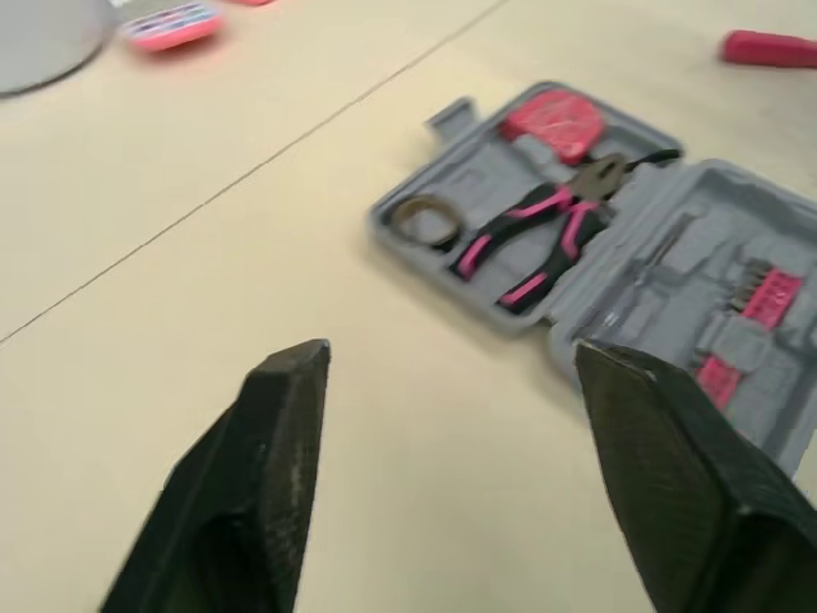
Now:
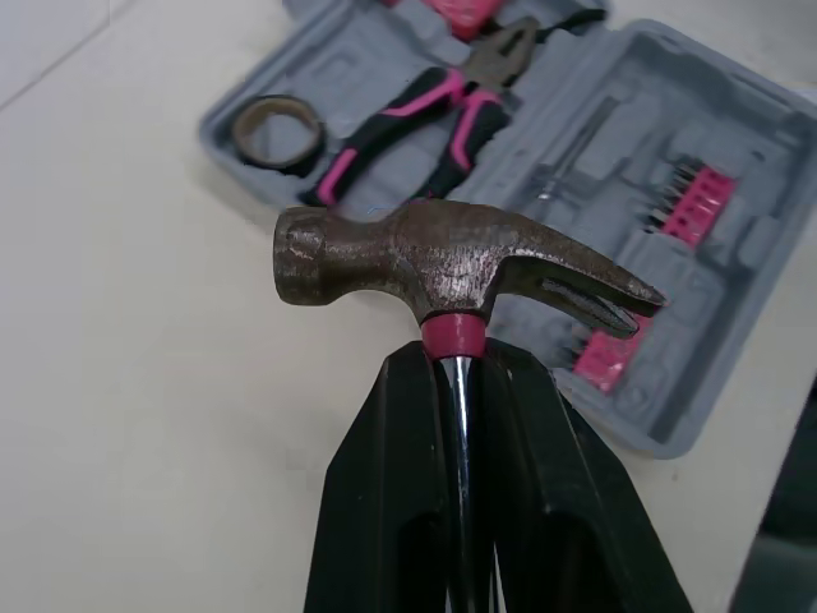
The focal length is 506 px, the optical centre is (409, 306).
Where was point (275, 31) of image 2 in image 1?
[422, 153]
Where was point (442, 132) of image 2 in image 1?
[551, 231]
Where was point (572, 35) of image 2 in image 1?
[655, 167]
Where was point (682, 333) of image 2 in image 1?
[764, 402]
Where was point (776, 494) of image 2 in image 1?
out of view
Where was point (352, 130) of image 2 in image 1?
[486, 223]
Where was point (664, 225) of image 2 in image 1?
[742, 311]
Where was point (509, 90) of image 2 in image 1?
[607, 202]
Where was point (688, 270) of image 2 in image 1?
[766, 348]
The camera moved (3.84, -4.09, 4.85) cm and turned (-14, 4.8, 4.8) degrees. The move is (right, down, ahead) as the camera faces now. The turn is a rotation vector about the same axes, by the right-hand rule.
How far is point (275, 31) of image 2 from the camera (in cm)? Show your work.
Match in image 1: (422, 153)
Lens distortion: small
Corrected for the turn = (422, 153) rotated by (14, -4.8, -4.8) degrees = (358, 5)
Shift in x = 358 - 275 = 83 px
Pixels from centre = 358 - 409 = -51 px
Depth = (focal length · move right - pixels from centre · move ahead) / shift = (506 · 3.84 - (-51) · 4.85) / 83 = (1943.04 - (-247.35)) / 83 = 2190.39 / 83 = 26.4 cm
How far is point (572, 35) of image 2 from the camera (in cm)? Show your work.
Match in image 1: (655, 167)
Lens distortion: small
Corrected for the turn = (655, 167) rotated by (14, -4.8, -4.8) degrees = (609, 9)
Shift in x = 609 - 572 = 37 px
Pixels from centre = 609 - 409 = 200 px
Depth = (focal length · move right - pixels from centre · move ahead) / shift = (506 · 3.84 - 200 · 4.85) / 37 = (1943.04 - 970) / 37 = 973.04 / 37 = 26.3 cm
